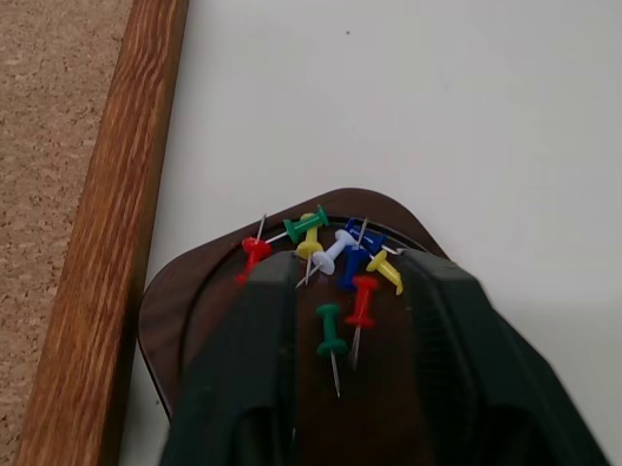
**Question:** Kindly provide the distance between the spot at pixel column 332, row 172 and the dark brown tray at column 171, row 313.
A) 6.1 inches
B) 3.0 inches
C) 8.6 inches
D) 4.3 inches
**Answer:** B)

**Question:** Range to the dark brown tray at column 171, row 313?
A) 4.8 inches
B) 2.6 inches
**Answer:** A)

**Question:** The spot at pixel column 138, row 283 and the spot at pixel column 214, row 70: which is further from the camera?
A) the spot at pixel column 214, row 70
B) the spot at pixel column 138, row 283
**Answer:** A)

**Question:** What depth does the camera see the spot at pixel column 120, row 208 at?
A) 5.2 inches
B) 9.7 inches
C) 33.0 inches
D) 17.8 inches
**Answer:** A)

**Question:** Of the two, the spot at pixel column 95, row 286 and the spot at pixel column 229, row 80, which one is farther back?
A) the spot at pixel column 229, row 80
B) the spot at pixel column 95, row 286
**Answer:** A)

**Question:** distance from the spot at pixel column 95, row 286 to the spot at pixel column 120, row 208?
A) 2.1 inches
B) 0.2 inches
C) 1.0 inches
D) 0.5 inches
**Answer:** C)

